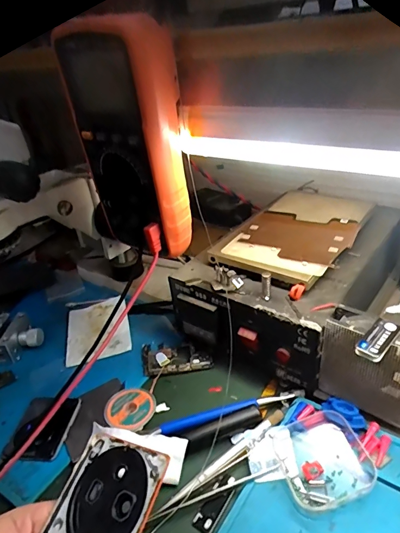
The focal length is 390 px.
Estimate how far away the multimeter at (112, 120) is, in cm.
31.0
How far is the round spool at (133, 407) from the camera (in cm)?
36.0
